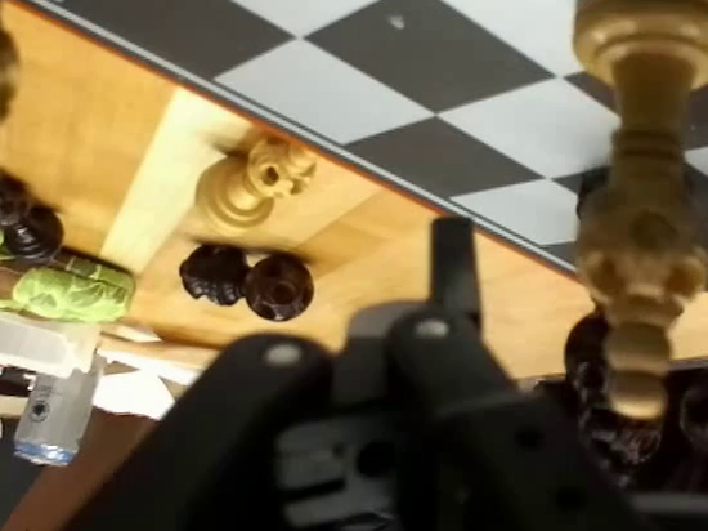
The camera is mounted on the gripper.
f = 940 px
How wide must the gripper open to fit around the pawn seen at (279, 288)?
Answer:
roughly 32 mm
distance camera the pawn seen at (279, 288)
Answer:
roughly 447 mm
